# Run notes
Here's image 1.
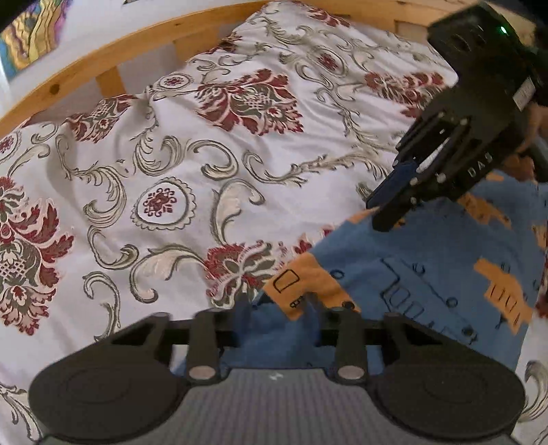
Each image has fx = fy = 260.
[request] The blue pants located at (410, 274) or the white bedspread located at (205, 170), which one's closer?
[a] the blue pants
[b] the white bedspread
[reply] [a]
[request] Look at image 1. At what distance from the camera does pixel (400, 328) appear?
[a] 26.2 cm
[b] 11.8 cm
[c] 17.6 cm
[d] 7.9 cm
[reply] [d]
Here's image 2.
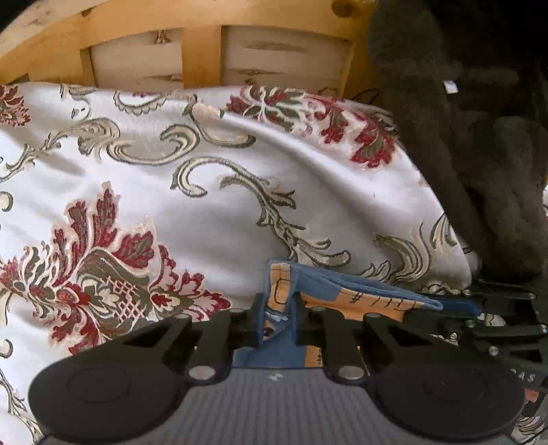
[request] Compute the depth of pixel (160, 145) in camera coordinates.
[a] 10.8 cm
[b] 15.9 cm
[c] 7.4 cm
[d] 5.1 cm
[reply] [b]
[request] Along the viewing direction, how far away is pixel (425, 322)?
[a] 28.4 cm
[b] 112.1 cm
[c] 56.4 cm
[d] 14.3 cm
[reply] [d]
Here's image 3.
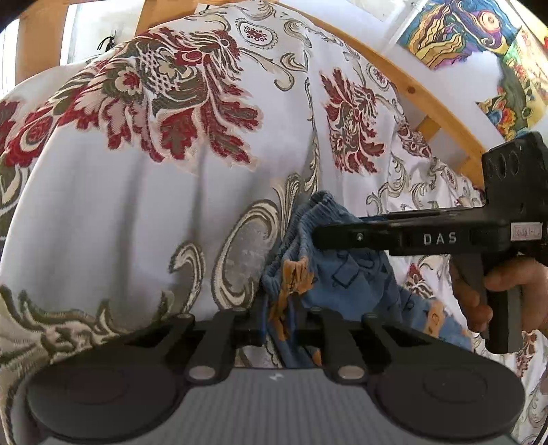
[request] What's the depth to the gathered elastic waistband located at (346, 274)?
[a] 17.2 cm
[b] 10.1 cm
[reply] [a]
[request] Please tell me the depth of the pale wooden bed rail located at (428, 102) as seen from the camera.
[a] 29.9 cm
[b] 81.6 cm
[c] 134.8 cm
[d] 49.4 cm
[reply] [d]
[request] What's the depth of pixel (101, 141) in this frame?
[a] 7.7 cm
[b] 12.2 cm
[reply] [a]
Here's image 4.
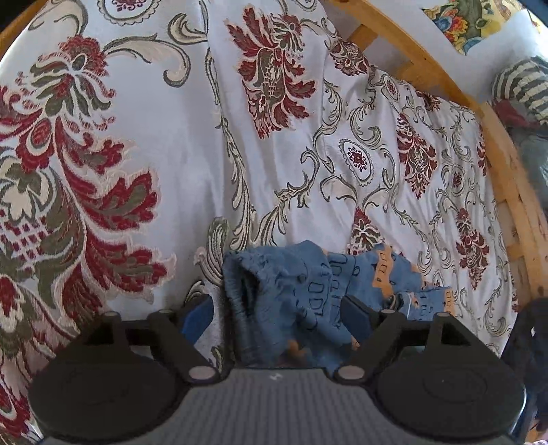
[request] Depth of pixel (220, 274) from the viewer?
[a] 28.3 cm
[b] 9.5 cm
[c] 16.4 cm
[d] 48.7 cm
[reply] [c]
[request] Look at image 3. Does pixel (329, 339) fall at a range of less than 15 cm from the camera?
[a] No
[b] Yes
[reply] [b]
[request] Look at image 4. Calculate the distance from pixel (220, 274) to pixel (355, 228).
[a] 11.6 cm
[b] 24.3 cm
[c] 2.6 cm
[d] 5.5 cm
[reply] [b]
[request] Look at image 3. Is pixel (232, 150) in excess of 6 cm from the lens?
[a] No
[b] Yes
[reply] [b]
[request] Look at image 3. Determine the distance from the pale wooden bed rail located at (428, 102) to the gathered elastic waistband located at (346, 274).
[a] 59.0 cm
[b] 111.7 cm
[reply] [a]
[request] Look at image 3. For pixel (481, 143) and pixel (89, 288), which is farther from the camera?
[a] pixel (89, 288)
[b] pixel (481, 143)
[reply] [b]
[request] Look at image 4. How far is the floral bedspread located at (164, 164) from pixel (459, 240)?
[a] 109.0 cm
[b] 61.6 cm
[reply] [b]
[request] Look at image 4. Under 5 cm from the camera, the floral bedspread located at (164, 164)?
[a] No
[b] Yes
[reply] [a]
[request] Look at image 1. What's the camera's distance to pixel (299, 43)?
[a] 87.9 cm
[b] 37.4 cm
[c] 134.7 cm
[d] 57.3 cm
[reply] [b]
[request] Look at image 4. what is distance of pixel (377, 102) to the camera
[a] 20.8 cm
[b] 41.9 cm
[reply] [b]
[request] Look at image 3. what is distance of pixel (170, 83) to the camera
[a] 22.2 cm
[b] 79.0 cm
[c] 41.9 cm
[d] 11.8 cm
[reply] [d]
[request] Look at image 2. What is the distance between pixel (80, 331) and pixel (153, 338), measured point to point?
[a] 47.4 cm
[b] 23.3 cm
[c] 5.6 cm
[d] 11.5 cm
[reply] [d]
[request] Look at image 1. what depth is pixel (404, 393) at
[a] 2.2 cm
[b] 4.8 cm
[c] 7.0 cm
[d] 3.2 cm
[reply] [b]
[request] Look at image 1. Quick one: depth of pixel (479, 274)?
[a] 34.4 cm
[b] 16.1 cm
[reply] [b]
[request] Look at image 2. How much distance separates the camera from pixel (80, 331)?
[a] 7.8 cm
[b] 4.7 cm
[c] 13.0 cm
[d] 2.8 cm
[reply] [c]
